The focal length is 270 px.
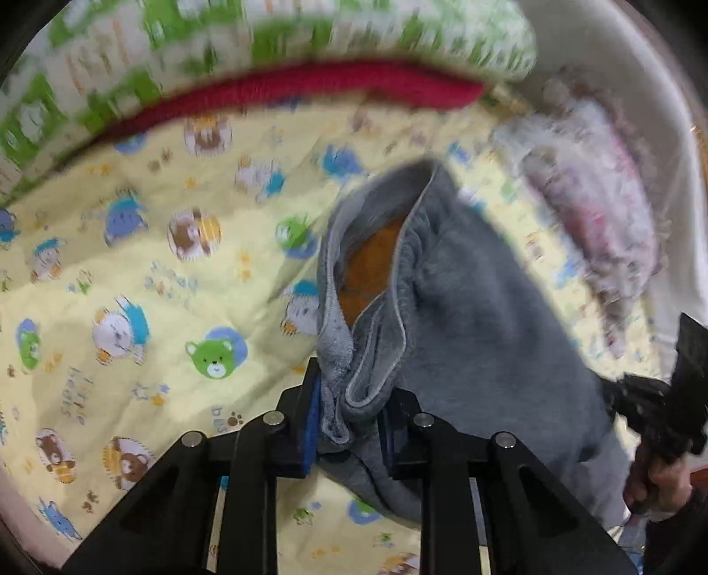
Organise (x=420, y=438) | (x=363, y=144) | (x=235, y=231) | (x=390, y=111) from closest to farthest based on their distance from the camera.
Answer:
(x=420, y=438), (x=235, y=231), (x=363, y=144), (x=390, y=111)

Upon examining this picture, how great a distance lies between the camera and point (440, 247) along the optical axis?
6.41 inches

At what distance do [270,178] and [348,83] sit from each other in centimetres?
10.9

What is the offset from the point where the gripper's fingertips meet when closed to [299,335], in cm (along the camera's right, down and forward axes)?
(-2.4, -1.5, 0.3)

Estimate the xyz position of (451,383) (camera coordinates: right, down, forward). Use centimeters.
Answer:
(5.9, 5.0, 14.3)

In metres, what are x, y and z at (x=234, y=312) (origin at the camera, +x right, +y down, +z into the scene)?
(-0.055, 0.008, 0.124)

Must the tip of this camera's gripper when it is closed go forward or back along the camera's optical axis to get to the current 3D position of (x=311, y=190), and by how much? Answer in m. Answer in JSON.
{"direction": "forward", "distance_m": 0.029}

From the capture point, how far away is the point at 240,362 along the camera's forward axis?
0.118m

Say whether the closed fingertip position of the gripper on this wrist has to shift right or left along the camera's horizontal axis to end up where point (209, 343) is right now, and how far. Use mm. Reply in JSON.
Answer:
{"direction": "left", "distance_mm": 65}

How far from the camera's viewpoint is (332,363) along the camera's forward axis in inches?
4.05

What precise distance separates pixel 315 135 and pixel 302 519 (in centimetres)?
23.5

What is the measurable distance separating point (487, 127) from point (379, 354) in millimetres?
350

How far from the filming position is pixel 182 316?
0.112 m

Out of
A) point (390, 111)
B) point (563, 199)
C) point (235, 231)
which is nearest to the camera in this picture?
point (235, 231)

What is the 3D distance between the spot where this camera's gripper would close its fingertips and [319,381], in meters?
0.033

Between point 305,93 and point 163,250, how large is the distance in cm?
15.1

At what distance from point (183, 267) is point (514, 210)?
0.968 feet

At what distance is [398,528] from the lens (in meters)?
0.111

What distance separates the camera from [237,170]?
5.62 inches

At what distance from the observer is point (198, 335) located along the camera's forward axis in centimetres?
11.3

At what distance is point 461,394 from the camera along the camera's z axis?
0.142m

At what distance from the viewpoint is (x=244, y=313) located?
0.126m

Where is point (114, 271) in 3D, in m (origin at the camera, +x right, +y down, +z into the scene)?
(-0.119, -0.013, 0.100)

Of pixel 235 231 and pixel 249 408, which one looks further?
pixel 235 231

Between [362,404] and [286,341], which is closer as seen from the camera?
[362,404]

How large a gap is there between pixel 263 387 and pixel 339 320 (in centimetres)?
5.0

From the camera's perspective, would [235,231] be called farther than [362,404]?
Yes
